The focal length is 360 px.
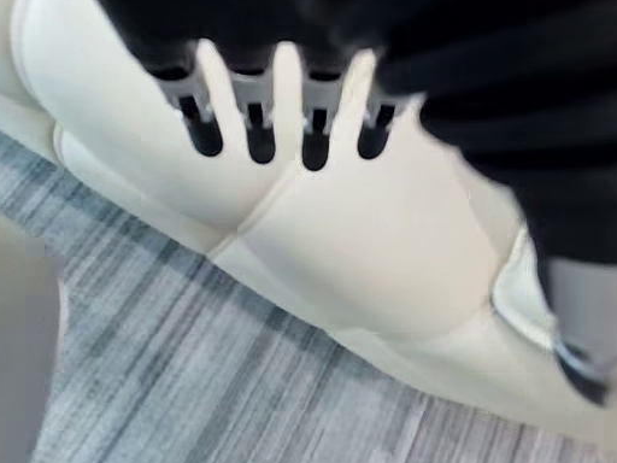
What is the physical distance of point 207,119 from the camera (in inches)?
5.72

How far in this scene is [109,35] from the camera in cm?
24.4

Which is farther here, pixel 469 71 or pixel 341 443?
pixel 341 443

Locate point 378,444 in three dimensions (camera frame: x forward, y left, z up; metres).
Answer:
(0.675, -0.133, -0.404)

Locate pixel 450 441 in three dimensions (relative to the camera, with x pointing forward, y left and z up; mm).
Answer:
(738, -292, -435)

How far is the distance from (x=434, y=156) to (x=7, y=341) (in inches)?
11.80

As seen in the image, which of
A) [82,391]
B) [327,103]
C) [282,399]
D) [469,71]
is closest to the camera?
[469,71]

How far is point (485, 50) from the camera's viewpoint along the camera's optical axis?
5.1 cm

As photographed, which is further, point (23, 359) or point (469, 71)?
point (23, 359)

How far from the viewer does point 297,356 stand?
643 mm

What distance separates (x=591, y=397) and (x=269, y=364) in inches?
22.18

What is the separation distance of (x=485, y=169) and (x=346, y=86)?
24.2 centimetres

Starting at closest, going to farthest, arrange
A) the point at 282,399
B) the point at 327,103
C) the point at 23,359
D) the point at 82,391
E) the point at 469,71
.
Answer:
the point at 469,71 → the point at 23,359 → the point at 327,103 → the point at 82,391 → the point at 282,399

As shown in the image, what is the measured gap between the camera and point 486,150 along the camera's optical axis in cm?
5.9

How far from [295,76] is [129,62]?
11.2cm

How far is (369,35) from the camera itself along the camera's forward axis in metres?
0.06

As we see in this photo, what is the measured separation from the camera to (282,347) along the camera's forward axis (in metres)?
0.64

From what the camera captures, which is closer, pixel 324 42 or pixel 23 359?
pixel 324 42

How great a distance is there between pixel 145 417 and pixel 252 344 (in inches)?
7.48

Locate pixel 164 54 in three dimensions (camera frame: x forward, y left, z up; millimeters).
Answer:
(71, 27, 33)

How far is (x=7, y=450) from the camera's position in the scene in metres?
0.10

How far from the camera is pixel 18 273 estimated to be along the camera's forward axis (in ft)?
0.34

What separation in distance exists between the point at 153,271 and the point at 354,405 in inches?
17.14
